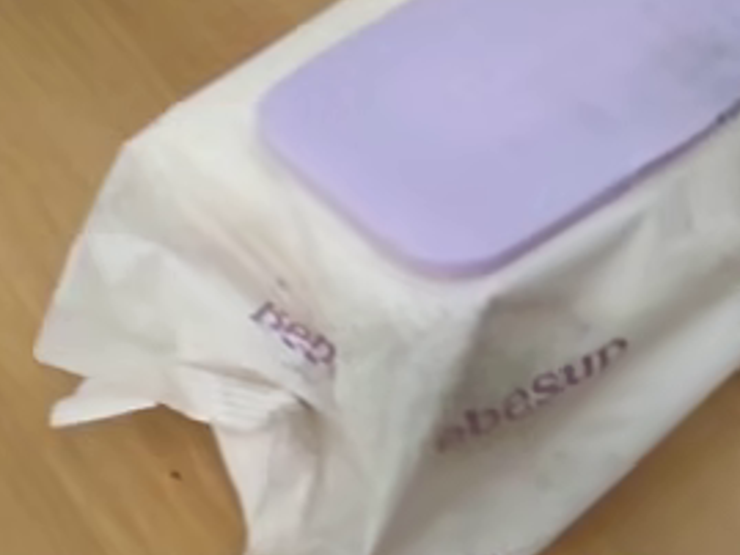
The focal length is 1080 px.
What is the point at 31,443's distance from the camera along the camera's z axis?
26.1 centimetres

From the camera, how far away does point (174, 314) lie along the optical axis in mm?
228

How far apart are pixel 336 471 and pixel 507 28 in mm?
95

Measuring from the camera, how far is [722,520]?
236 millimetres

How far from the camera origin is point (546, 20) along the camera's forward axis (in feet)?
0.729

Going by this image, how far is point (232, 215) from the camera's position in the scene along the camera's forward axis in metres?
0.223

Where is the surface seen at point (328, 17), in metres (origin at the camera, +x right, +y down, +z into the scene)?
(-0.009, -0.059, 0.254)

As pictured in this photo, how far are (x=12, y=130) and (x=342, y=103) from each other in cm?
15.2

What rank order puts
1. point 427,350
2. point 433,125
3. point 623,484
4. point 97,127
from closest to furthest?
point 427,350 < point 433,125 < point 623,484 < point 97,127

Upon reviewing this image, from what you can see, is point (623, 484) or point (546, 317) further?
point (623, 484)

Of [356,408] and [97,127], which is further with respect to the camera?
[97,127]

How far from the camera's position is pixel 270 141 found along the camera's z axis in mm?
212

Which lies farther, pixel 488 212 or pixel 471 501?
pixel 471 501

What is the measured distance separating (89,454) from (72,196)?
8.5cm

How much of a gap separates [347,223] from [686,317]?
0.070 metres

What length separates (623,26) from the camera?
0.219 meters

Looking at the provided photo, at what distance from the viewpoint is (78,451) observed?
10.18 inches

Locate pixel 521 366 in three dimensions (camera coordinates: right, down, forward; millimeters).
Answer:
(28, 17, 199)

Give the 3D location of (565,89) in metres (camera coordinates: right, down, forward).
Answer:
(0.037, -0.035, 0.209)

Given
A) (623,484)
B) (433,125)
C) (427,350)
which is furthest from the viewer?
(623,484)

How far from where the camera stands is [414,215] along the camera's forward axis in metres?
0.193

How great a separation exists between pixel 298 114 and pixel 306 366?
0.165 ft

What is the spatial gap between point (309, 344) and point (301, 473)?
2.7 cm
